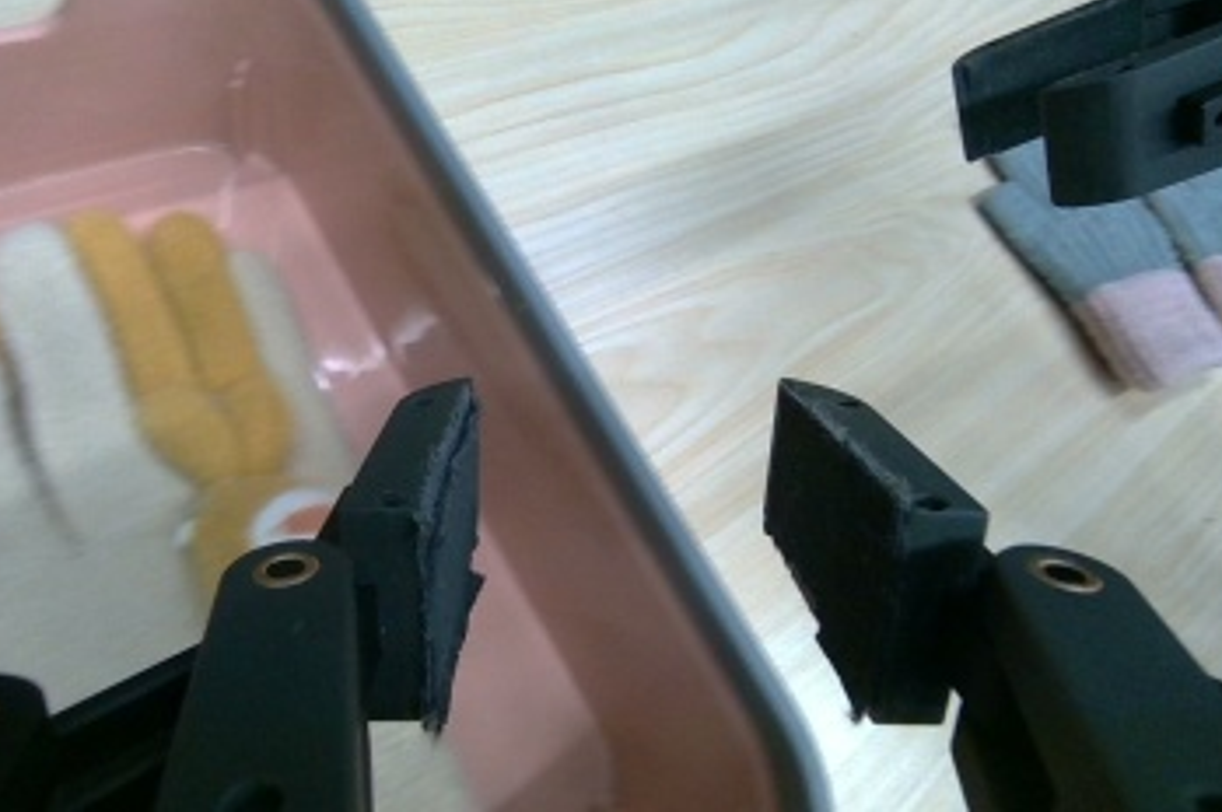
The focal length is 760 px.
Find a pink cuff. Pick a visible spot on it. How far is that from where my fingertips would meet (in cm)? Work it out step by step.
Where the fingertips would meet: pixel (625, 442), depth ≈ 11.4 cm
Pink cuff: pixel (1150, 323), depth ≈ 34.3 cm
Forward = object depth - fingertip depth = 34.3 - 11.4 = 22.9 cm
Right of the fingertips ≈ 25.9 cm
Down from the fingertips ≈ -3.9 cm
Straight-line distance = sqrt(forward^2 + right^2 + down^2) = sqrt(22.9^2 + 25.9^2 + (-3.9)^2) = 34.8 cm
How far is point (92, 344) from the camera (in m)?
0.19
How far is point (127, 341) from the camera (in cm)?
19.3
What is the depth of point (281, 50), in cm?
20.7
